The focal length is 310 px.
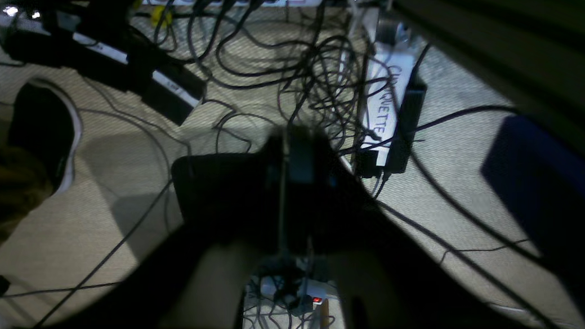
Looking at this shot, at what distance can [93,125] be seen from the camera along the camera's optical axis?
0.738 m

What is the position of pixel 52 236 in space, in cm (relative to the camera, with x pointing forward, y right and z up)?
(95.3, -74.4, -22.5)

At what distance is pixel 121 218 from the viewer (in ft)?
2.932

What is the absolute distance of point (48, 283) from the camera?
1.072 m

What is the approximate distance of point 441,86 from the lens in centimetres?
63.8

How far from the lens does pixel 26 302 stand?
113.6cm

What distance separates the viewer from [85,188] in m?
0.846

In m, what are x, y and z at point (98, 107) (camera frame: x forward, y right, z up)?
(0.709, -0.446, 0.132)

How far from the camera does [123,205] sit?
0.867 meters

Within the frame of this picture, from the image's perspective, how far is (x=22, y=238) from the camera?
0.962m

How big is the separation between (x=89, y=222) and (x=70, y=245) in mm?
142

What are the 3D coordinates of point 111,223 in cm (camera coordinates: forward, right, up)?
(90.7, -53.3, -17.5)

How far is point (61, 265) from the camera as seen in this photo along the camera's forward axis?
3.331 feet

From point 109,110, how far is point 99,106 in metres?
0.021
